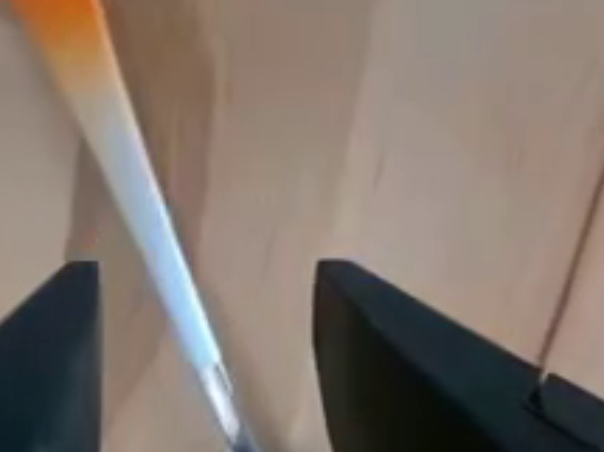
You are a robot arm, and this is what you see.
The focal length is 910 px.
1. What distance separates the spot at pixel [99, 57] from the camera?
about 142 mm
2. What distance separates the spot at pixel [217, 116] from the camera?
about 146 mm
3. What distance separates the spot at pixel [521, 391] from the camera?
about 79 mm
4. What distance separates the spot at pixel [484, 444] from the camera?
about 72 mm
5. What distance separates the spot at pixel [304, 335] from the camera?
about 162 mm
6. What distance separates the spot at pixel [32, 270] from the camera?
about 157 mm
